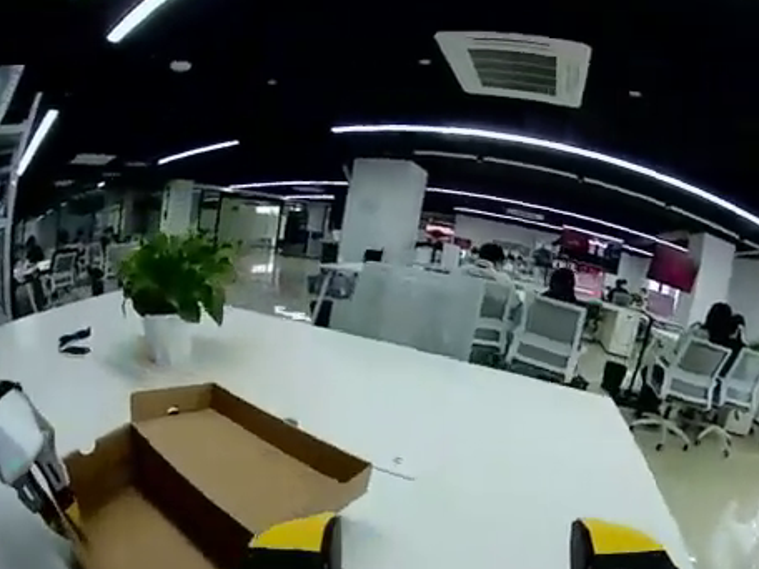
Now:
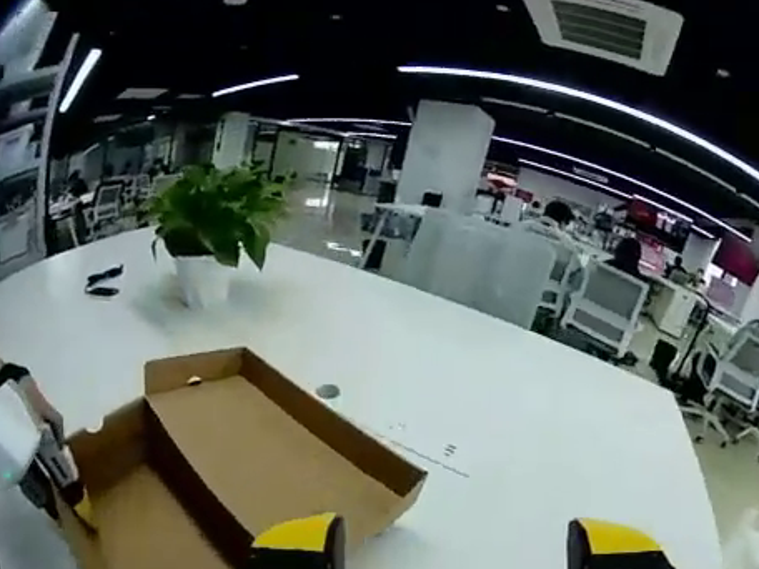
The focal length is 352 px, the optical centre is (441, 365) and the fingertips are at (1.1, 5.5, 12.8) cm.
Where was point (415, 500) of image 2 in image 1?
[365, 491]
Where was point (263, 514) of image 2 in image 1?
[251, 514]
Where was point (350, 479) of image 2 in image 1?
[311, 481]
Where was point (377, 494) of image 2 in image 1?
[330, 488]
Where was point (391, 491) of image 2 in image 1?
[339, 482]
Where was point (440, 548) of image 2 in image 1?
[397, 537]
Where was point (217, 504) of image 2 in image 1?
[210, 505]
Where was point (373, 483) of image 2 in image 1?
[327, 479]
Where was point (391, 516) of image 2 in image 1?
[342, 503]
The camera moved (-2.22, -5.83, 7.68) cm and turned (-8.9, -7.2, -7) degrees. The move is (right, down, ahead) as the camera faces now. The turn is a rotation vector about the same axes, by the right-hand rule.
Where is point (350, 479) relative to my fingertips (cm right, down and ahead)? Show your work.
Match in image 1: (311, 481)
Lens distortion: significant, but it mostly cancels in the depth
Without the rotation = (311, 481) rotated by (8.9, 7.2, 7) degrees = (354, 407)
Shift in y = 407 - 479 = -72 px
Pixels from centre = 407 - 365 = 42 px
Depth = (focal length * move down - pixels from centre * move ahead) / shift = (352 * (-5.83) - 42 * 7.68) / (-72) = (-2052.16 - 322.56) / (-72) = -2374.72 / (-72) = 33.0 cm
Right of the camera: about -9.0 cm
Down from the camera: about 11.4 cm
Offset = (right, down, depth) - fingertips = (-9.0, 11.4, 33.0) - (1.1, 5.5, 12.8) = (-10.1, 5.9, 20.2) cm
Is that point where the fingertips would close? no
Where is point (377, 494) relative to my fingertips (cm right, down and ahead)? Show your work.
Match in image 1: (330, 488)
Lens distortion: small
Without the rotation = (330, 488) rotated by (8.9, 7.2, 7) degrees = (370, 416)
Shift in y = 416 - 494 = -78 px
Pixels from centre = 416 - 365 = 51 px
Depth = (focal length * move down - pixels from centre * move ahead) / shift = (352 * (-5.83) - 51 * 7.68) / (-78) = (-2052.16 - 391.68) / (-78) = -2443.84 / (-78) = 31.3 cm
Right of the camera: about -6.1 cm
Down from the camera: about 12.3 cm
Offset = (right, down, depth) - fingertips = (-6.1, 12.3, 31.3) - (1.1, 5.5, 12.8) = (-7.2, 6.8, 18.5) cm
Is that point where the fingertips would close? no
